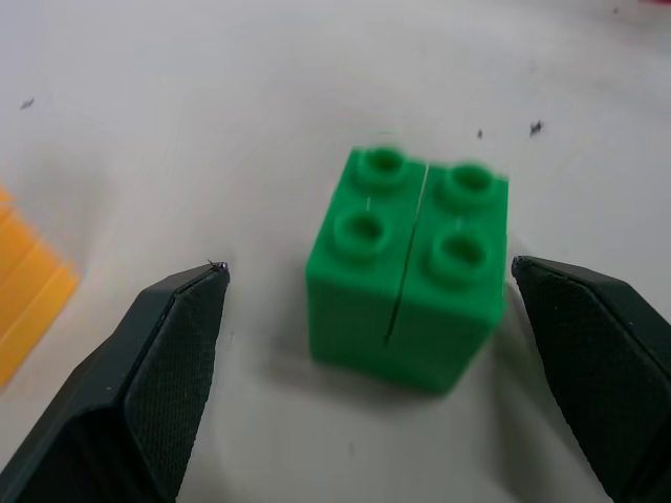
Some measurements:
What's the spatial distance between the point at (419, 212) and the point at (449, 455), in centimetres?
4.9 cm.
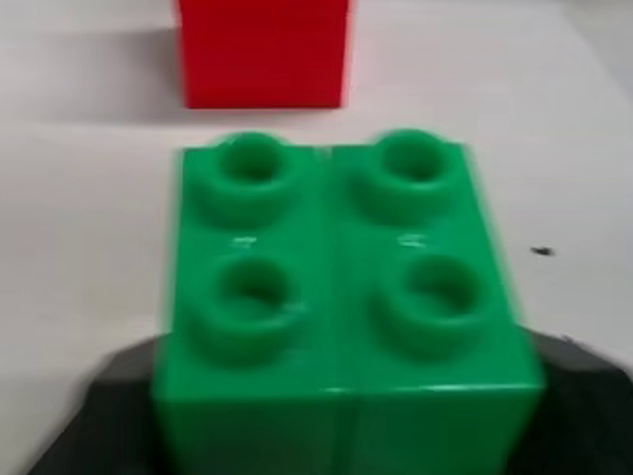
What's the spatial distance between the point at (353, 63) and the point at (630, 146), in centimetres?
5.5 cm.
